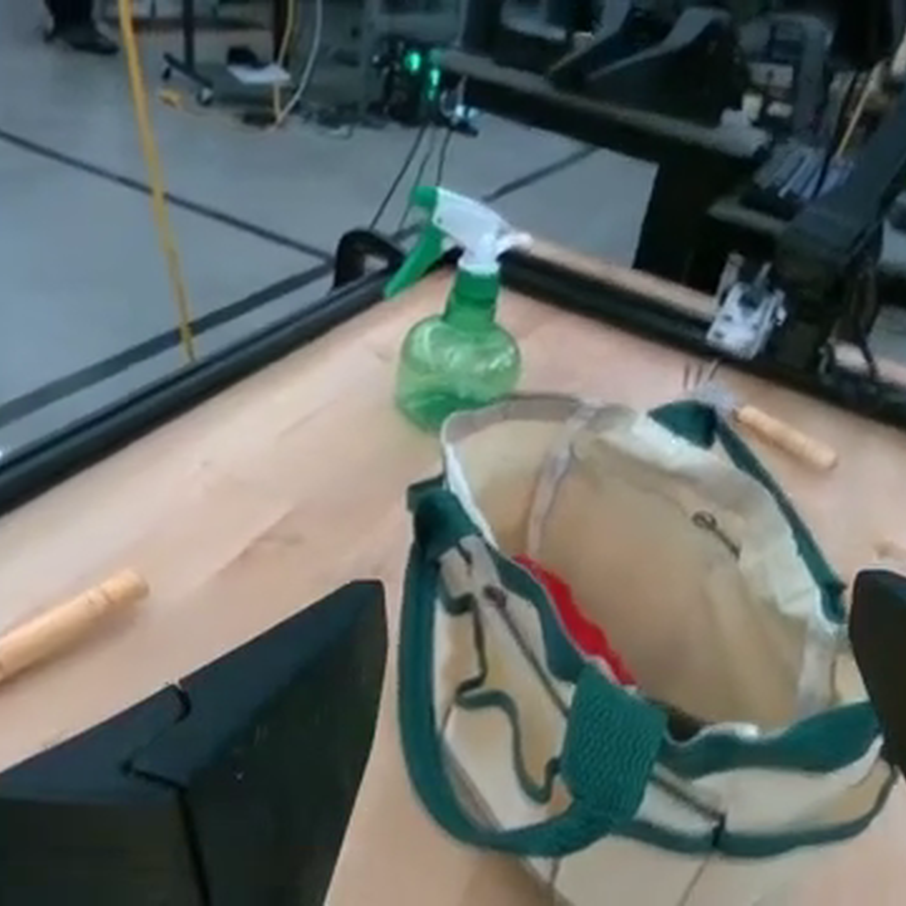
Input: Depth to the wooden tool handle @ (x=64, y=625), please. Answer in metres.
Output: 0.355 metres
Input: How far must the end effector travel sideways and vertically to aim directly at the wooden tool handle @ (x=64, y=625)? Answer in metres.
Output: left: 0.218 metres / down: 0.133 metres
